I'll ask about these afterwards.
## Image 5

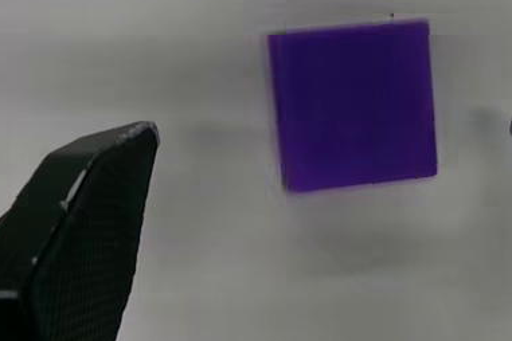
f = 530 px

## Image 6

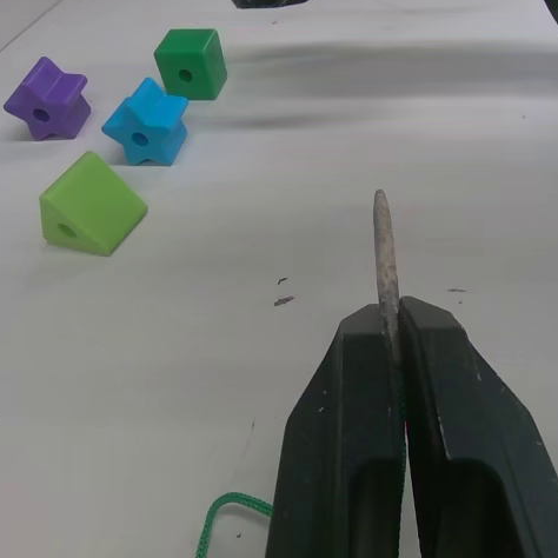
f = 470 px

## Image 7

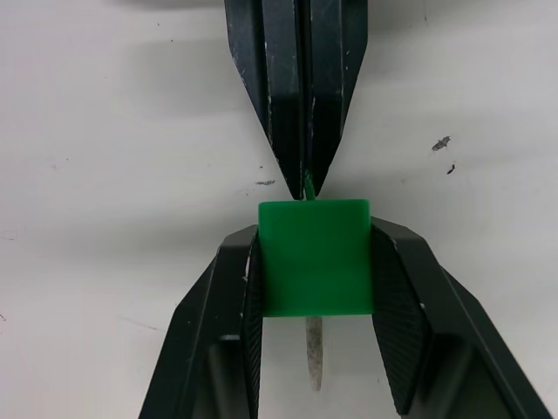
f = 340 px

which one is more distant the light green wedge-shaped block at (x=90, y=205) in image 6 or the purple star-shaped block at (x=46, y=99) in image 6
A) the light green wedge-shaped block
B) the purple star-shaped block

B

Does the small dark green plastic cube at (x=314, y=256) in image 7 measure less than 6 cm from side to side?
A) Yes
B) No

A

